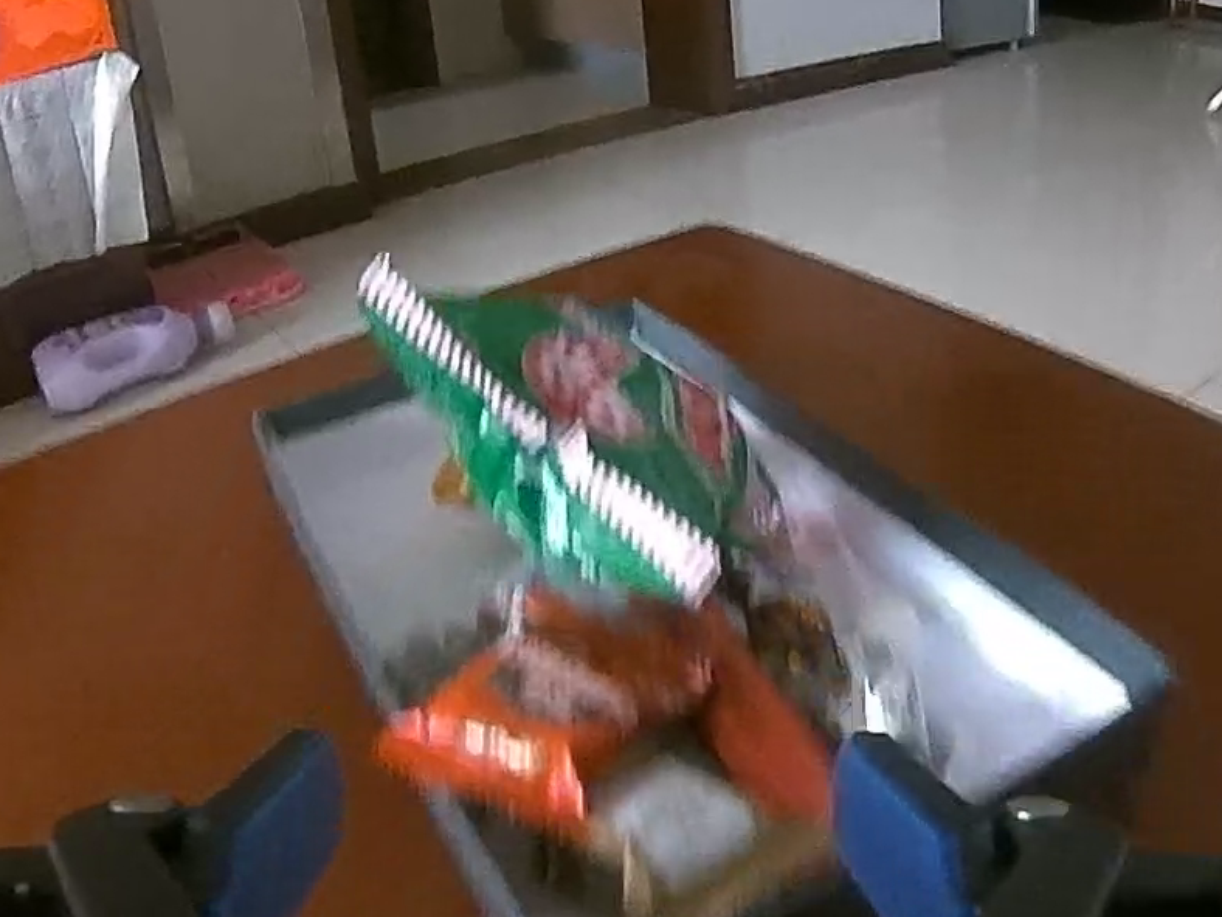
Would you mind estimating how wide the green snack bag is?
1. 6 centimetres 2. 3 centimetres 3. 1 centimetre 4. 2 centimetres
1. 6 centimetres
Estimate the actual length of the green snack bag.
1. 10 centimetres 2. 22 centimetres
1. 10 centimetres
